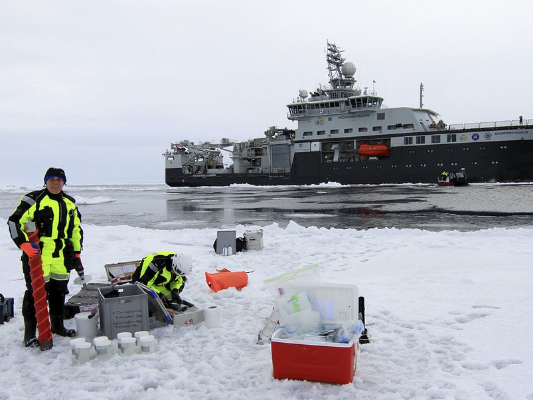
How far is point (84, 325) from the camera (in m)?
3.834
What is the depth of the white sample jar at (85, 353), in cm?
334.0
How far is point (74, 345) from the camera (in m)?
3.400
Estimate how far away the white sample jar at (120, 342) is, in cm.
351.6
